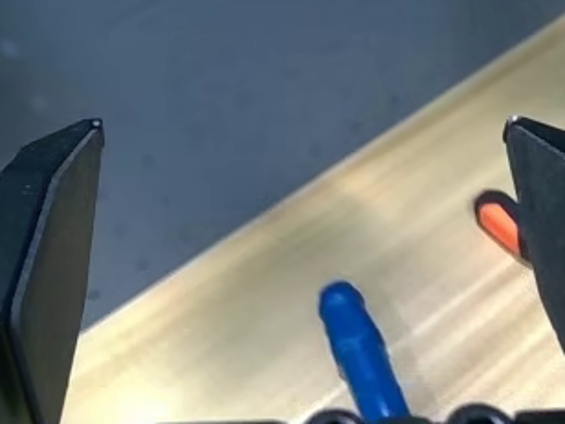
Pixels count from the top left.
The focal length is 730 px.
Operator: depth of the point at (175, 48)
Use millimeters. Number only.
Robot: 268
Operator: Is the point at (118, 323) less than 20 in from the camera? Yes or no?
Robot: yes
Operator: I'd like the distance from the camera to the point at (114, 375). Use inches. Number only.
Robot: 12.1
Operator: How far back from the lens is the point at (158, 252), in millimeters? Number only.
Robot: 321
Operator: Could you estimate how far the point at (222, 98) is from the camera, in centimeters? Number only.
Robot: 29.4
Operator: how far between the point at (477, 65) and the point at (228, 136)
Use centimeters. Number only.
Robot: 15.3
